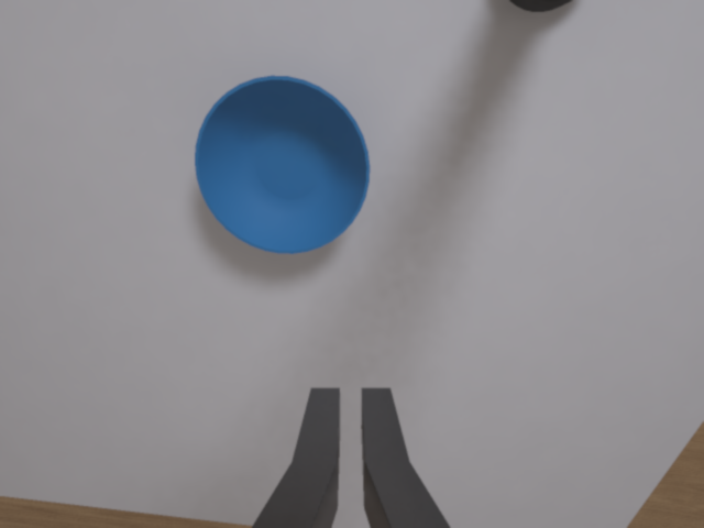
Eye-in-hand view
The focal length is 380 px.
**Is it the case that point (146, 497) lies farther from the camera than point (473, 91)? Reply YES or NO.**
YES

**Quick one: depth of the bowl at (282, 164)?**
Close to 36.4 centimetres.

**What's the distance from my viewpoint to point (0, 99)?**
The camera is 34.0 centimetres from point (0, 99).

**Guess how far point (664, 74) is from the lens.**
34.7 centimetres.

**How far away does point (540, 63) sit from the point where this was shot?**
34.1 centimetres.

**Estimate the true distance between the bowl at (282, 164) and point (146, 497).**
51.1 centimetres or so.

